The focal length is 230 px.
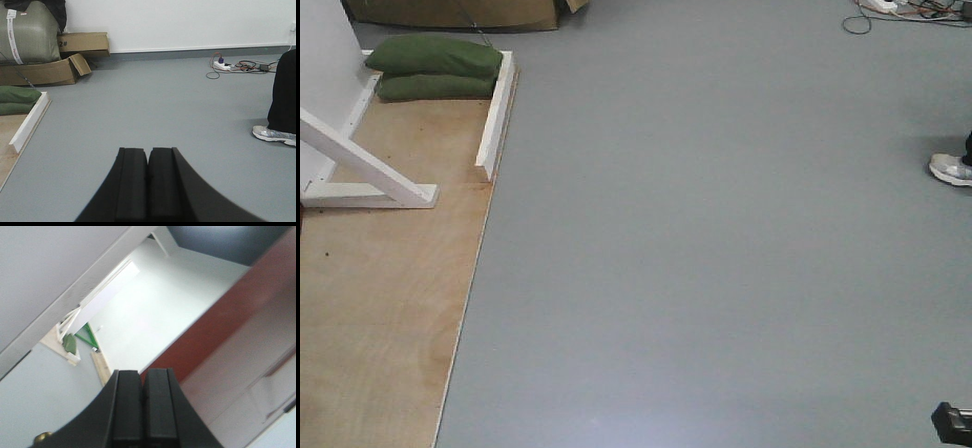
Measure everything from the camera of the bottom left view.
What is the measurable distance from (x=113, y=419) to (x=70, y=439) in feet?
0.054

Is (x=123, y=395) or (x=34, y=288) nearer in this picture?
(x=123, y=395)

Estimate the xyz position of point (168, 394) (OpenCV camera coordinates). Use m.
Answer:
(0.010, 0.027, 0.090)

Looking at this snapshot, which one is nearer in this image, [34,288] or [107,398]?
[107,398]

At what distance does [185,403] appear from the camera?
86 mm

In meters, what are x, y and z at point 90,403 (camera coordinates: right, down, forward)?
(-0.019, 0.028, 0.085)

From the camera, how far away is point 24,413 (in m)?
1.522

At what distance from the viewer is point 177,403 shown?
86 mm

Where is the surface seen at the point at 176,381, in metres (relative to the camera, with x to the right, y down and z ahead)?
(0.015, 0.024, 0.100)

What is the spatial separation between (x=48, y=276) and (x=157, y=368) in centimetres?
40.8

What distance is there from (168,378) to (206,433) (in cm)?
3.3

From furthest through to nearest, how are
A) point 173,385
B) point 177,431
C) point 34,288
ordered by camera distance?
point 34,288 → point 173,385 → point 177,431

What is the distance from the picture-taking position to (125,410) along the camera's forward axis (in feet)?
0.275

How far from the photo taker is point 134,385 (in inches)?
3.84

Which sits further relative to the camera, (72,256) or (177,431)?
(72,256)

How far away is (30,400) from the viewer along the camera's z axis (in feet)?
5.401

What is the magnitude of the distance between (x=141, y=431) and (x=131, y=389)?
0.022m

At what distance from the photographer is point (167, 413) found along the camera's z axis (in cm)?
8.1

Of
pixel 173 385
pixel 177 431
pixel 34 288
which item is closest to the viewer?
pixel 177 431

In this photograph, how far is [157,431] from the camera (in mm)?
73

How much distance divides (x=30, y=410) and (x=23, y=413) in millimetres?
58

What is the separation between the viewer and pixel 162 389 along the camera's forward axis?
0.093 m
